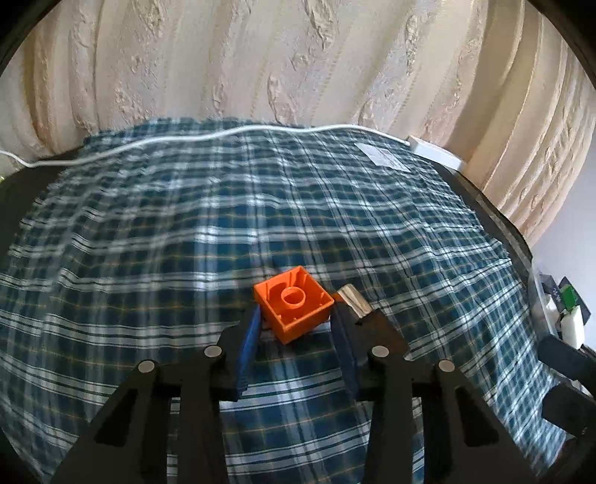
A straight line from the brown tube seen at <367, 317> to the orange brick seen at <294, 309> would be 4.6 cm long.
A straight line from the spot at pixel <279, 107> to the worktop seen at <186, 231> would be 28.5 cm long.
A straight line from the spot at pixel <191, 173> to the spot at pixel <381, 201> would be 20.9 cm long.
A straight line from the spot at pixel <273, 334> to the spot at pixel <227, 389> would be 6.4 cm long.
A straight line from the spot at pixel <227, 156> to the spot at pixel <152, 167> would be 9.0 cm long.
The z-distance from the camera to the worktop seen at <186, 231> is 16.0 cm.
